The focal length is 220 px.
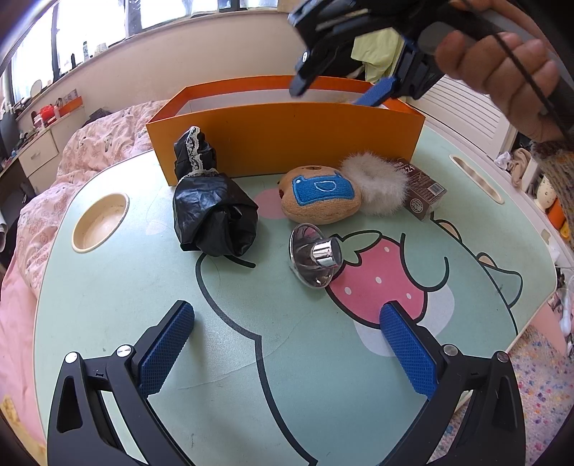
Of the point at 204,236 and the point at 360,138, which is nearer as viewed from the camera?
the point at 204,236

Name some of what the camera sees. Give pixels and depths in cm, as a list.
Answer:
- orange box (287, 140): 15.6 cm
- slippery chrome knob (316, 256): 10.6 cm
- desk (144, 305): 11.1 cm
- soft plush pouch (321, 195): 12.7 cm

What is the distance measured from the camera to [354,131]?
0.158m

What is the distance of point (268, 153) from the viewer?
0.535 ft

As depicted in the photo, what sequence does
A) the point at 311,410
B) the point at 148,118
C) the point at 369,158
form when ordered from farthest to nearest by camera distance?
the point at 148,118, the point at 369,158, the point at 311,410

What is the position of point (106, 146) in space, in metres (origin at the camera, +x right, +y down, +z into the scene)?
(-0.649, -0.344, 0.546)

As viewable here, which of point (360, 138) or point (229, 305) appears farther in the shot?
point (360, 138)

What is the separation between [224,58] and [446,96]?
1.193 metres

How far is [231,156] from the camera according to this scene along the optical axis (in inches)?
6.33

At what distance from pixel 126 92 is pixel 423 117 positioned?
60.26 inches

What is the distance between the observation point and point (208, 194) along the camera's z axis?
0.111 meters

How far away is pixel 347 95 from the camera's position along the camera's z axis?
0.786 feet

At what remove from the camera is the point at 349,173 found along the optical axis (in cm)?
15.0

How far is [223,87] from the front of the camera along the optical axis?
205 millimetres

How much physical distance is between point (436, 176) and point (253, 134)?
206mm

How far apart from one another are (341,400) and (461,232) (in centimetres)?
16.8

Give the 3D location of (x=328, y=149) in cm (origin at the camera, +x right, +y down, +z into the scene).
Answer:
(3.6, -7.6, 17.0)

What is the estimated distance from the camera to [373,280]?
124 millimetres
